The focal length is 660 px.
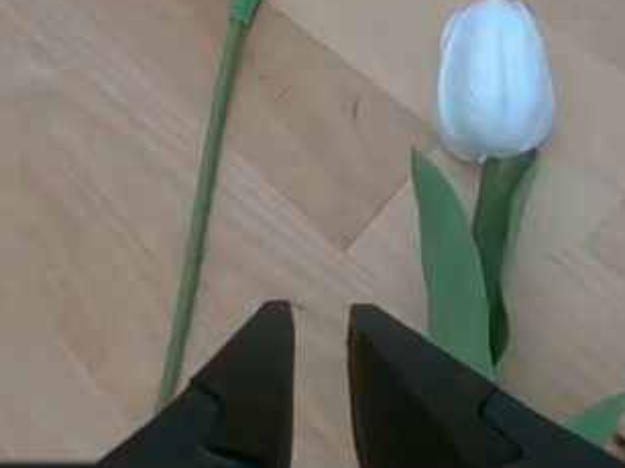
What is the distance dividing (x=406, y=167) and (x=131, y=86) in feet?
0.355

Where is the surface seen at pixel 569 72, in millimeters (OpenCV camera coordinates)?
(77, -49, 203)

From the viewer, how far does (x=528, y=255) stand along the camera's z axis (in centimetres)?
19.9

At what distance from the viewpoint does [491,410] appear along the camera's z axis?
71 mm

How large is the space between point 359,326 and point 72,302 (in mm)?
170

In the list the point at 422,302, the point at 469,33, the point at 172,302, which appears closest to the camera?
the point at 469,33

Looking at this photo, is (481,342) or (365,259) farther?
(365,259)

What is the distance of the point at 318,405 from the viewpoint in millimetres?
210

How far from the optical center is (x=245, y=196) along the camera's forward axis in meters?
0.224

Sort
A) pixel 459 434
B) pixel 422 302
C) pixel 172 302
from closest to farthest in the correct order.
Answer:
1. pixel 459 434
2. pixel 422 302
3. pixel 172 302

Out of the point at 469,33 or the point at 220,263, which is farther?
the point at 220,263

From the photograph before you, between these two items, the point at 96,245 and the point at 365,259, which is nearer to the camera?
the point at 365,259

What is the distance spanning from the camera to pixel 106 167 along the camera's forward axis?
240mm

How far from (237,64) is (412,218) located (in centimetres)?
8.4

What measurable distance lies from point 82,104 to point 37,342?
92 mm

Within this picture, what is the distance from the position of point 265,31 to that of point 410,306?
108mm

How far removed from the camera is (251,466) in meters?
0.056

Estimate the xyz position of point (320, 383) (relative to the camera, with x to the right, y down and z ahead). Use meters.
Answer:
(0.002, 0.047, 0.211)

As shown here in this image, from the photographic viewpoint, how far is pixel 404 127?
21.4 cm

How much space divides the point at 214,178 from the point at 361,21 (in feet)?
0.241

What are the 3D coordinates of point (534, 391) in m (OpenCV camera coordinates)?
(0.063, 0.045, 0.195)

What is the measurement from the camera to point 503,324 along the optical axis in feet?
0.642

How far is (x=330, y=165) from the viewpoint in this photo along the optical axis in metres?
0.218
